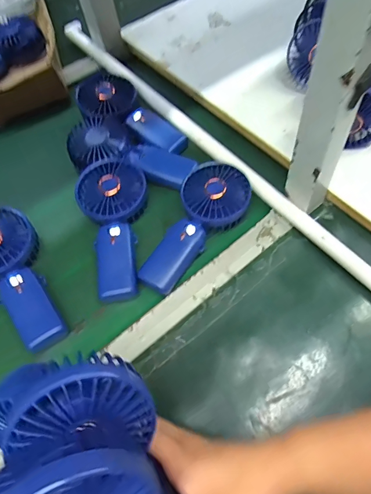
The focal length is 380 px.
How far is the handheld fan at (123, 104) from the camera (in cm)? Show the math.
Opposite edges: (76, 91), (187, 139)
True span ≈ 17.6 cm
Apparent span = sqrt((187 - 76)^2 + (139 - 91)^2) = 121 px
Depth = focal length * true span / apparent span = 380 * 17.6 / 121 = 55.3 cm
